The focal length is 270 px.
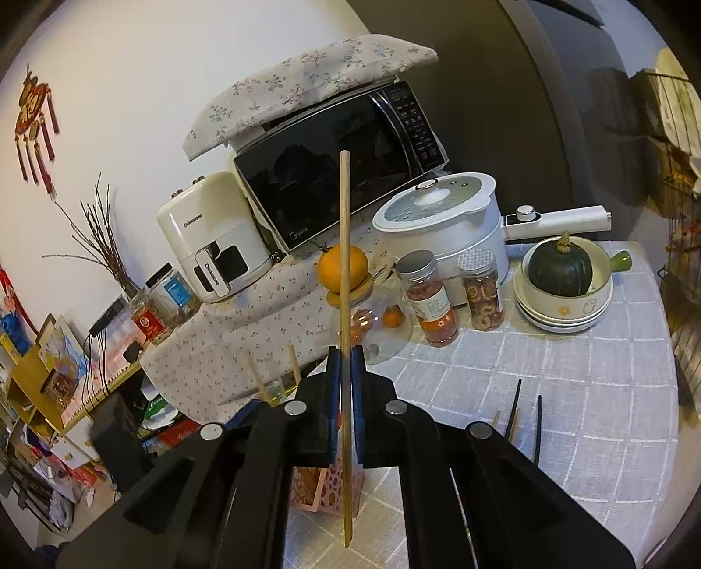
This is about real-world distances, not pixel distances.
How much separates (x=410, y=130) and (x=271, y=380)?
728 millimetres

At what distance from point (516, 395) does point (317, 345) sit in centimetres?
50.7

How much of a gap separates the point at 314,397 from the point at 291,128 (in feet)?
1.80

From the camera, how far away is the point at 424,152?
0.57 metres

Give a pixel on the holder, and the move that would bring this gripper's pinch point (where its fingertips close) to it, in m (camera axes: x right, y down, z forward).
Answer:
(329,489), offset (-0.018, 0.162, 0.084)

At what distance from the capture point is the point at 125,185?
2.117 ft

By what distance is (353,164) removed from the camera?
542 millimetres

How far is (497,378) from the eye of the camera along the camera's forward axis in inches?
11.98

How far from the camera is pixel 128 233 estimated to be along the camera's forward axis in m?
0.71

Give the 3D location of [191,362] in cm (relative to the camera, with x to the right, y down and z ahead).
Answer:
(-42.9, 20.1, 64.2)

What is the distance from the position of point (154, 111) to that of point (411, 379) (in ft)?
3.50

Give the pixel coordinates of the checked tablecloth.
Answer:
[591, 394]

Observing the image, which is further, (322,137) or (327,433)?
(322,137)

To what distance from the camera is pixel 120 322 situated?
0.80 m

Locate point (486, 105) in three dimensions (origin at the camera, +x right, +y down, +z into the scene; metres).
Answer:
(0.359, -0.468, 0.498)

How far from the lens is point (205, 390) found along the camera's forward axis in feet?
2.20

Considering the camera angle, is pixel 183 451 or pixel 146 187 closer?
pixel 183 451

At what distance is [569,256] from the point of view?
25.9 centimetres

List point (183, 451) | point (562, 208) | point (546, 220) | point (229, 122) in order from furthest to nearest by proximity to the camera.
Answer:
1. point (562, 208)
2. point (229, 122)
3. point (546, 220)
4. point (183, 451)
